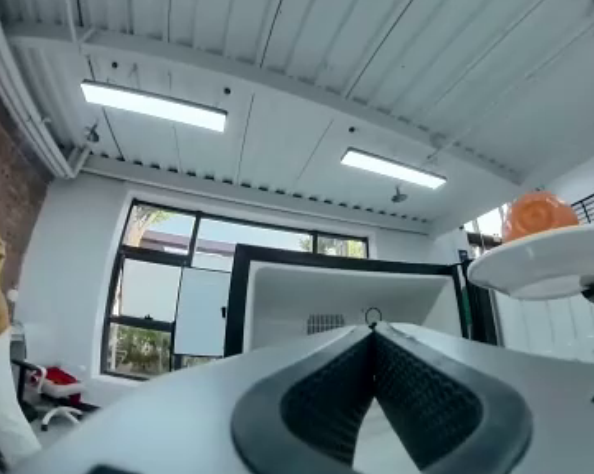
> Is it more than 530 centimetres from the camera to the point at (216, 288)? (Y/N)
N
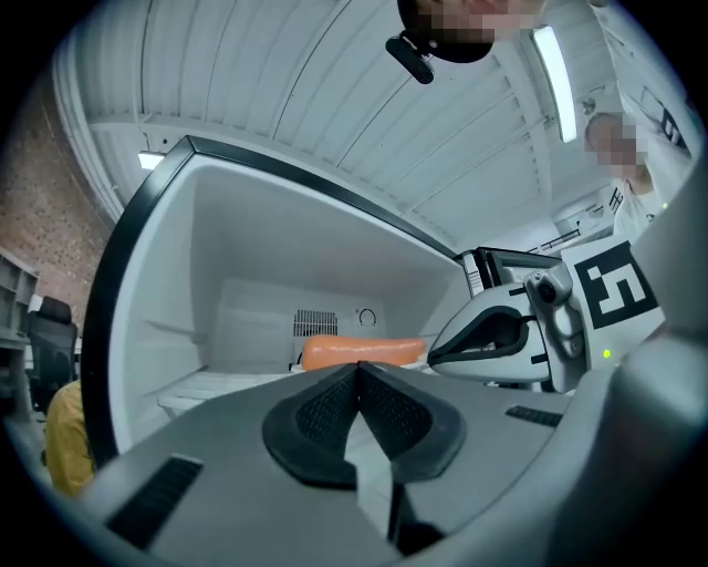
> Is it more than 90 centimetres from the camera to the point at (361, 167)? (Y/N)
Y
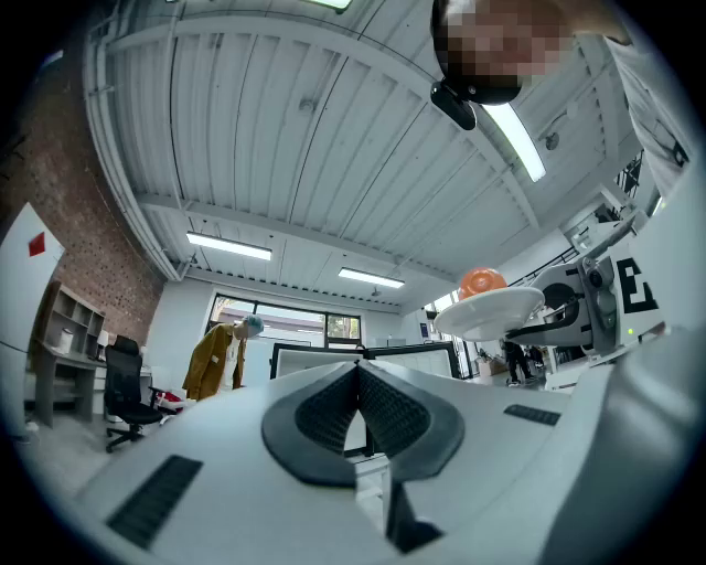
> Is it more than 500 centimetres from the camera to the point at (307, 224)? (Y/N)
N
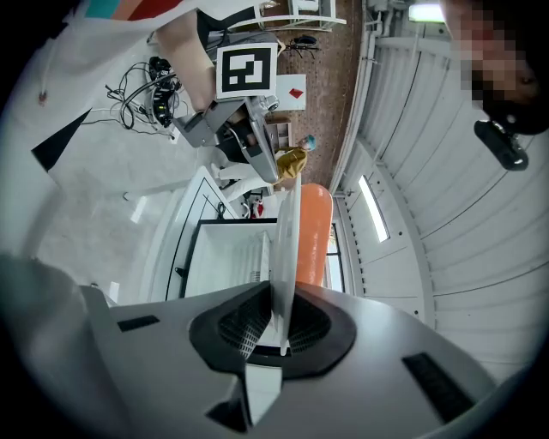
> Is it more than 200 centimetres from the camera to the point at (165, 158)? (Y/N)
N
